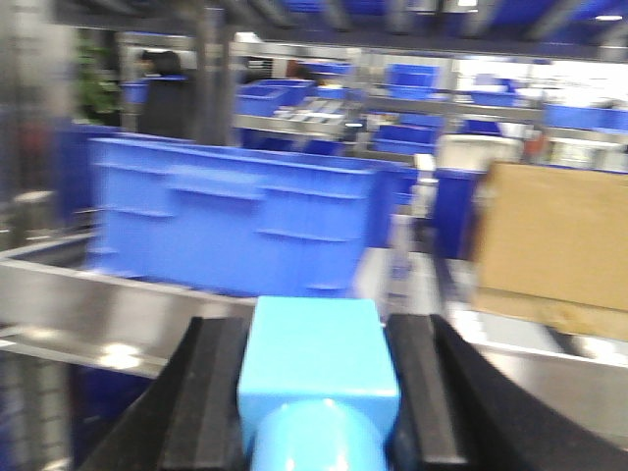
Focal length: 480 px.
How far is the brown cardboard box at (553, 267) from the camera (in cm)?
57.9
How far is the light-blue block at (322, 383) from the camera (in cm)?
8.6
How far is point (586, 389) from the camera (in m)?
0.52
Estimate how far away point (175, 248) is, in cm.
57.7
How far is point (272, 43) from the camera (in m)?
1.04
